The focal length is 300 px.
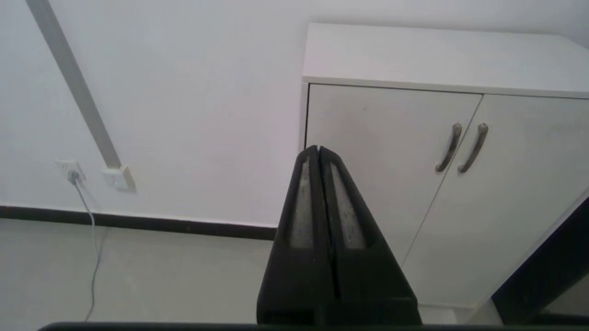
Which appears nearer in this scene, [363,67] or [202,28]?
[363,67]

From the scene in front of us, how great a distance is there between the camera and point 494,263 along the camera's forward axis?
0.643 m

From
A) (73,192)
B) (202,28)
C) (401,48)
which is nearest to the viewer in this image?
(401,48)

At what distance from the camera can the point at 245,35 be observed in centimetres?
63.6

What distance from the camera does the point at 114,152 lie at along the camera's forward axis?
86.1cm

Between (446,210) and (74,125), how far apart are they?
93.3cm

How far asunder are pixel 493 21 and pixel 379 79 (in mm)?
389

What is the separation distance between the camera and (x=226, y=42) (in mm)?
646

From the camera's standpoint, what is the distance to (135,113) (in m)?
0.775

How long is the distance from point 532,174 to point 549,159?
3.2cm

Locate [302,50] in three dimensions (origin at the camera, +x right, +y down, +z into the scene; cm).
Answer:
(1.8, -25.5, 64.4)

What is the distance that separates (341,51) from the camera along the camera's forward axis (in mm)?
468

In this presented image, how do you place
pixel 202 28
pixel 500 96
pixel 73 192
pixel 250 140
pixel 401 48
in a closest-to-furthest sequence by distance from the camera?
pixel 500 96 → pixel 401 48 → pixel 202 28 → pixel 250 140 → pixel 73 192

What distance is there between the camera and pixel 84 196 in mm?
999

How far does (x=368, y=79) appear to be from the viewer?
395mm

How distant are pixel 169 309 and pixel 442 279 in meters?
0.763

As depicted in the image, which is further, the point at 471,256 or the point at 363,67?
the point at 471,256

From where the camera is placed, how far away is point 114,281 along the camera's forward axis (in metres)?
0.955

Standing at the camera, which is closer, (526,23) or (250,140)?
(526,23)

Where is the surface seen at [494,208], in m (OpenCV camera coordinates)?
(0.359, 0.069, 0.538)

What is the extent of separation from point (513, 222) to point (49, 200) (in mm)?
1332

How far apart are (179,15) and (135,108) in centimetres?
27.6

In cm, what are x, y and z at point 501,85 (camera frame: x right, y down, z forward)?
(27.6, -11.3, 40.0)
